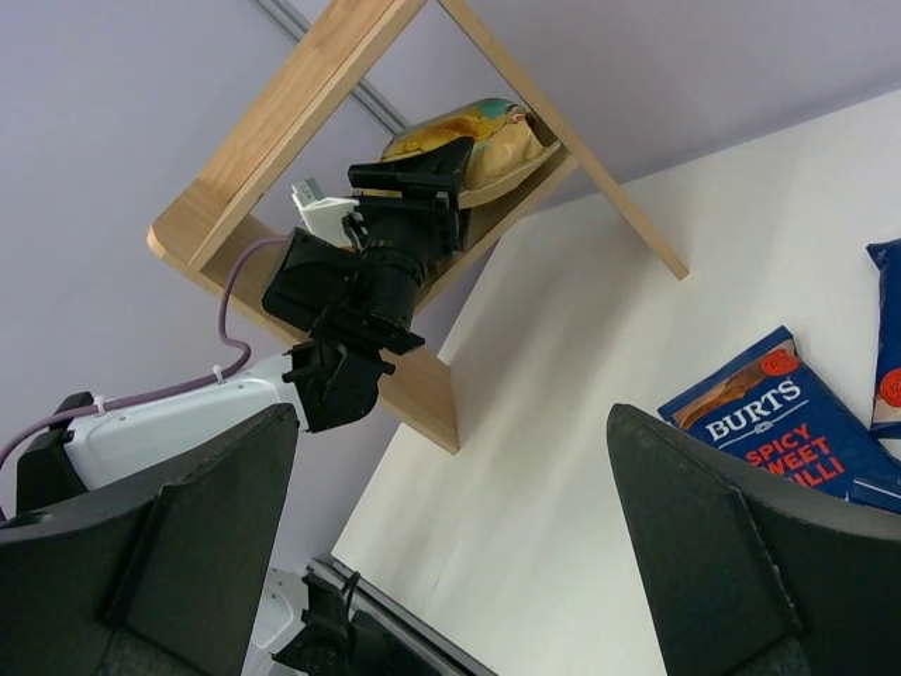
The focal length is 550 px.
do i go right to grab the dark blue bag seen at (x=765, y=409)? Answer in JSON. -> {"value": true}
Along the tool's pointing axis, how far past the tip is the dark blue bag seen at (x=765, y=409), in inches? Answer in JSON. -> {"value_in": 6.7}
